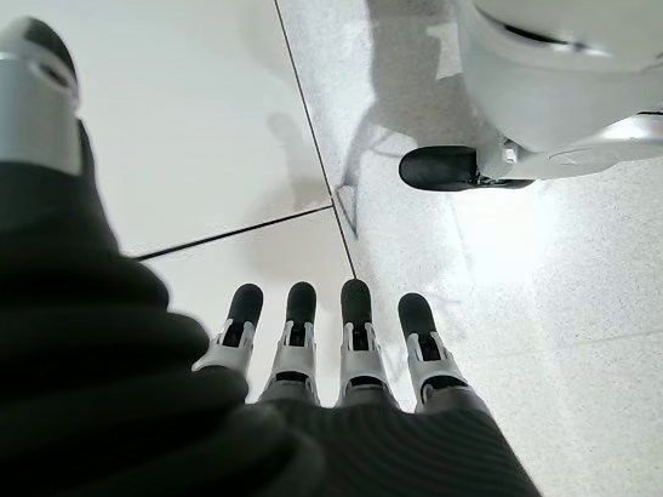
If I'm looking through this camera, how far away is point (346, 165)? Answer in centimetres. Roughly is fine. 58 centimetres
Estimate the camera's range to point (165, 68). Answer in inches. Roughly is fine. 9 inches
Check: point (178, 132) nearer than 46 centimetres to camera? yes
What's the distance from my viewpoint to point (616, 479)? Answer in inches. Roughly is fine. 24 inches
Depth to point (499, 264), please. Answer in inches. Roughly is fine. 23 inches
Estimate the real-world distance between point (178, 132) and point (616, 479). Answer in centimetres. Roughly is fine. 76 centimetres
